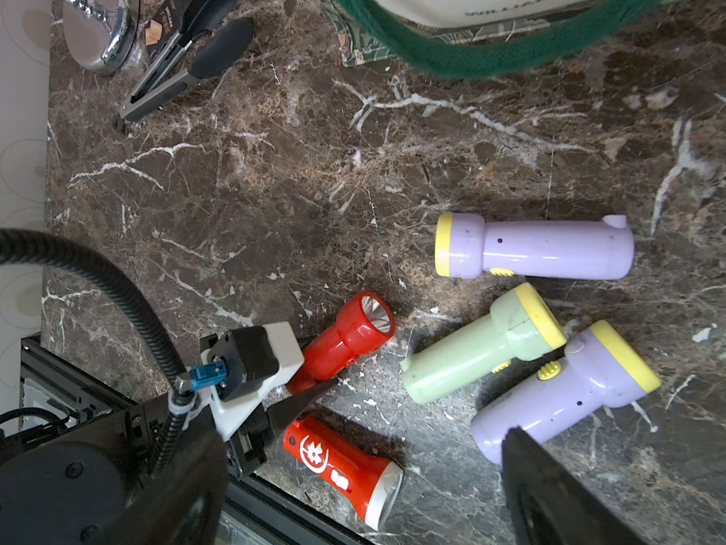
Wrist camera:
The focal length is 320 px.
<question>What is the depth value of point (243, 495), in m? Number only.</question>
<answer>0.382</answer>
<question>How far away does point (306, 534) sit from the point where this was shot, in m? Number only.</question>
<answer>0.348</answer>
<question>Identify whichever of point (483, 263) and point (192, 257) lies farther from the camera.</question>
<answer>point (192, 257)</answer>
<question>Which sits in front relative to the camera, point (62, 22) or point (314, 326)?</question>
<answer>point (314, 326)</answer>
